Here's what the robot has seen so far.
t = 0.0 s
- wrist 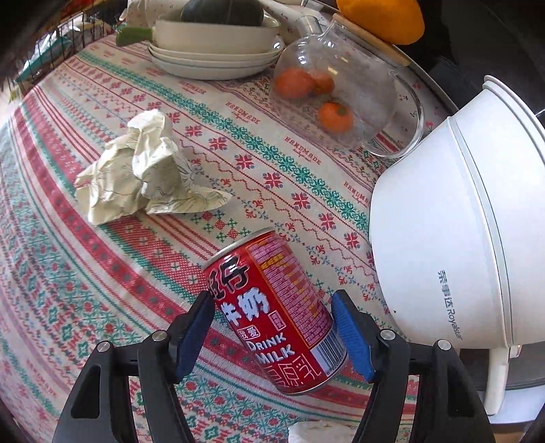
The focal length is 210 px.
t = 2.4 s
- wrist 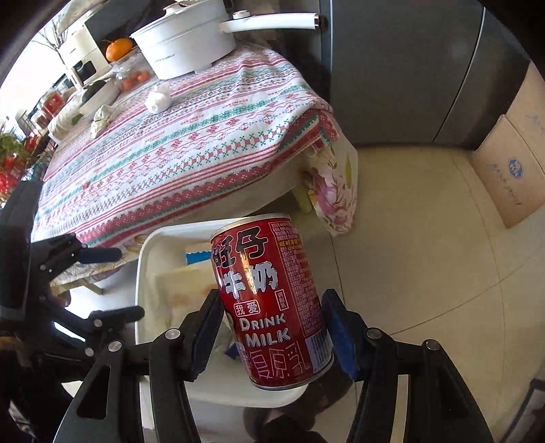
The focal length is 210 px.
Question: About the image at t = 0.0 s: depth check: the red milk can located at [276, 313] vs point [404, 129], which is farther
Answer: point [404, 129]

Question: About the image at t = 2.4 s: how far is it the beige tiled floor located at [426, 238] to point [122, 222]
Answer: 0.66 m

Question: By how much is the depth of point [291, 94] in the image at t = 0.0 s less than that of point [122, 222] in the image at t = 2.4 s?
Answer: 0.04 m

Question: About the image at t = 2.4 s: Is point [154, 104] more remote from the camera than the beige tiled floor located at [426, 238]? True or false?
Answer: false

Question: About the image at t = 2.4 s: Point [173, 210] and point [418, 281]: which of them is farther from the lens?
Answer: point [418, 281]

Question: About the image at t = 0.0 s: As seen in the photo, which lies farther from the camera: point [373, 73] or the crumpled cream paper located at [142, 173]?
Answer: point [373, 73]

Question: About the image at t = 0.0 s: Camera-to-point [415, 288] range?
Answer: 0.12 m

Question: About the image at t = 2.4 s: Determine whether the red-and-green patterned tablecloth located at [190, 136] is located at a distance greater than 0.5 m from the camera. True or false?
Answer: false

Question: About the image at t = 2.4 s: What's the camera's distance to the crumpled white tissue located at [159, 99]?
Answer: 0.27 m

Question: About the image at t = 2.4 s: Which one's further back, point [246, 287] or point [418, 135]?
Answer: point [418, 135]

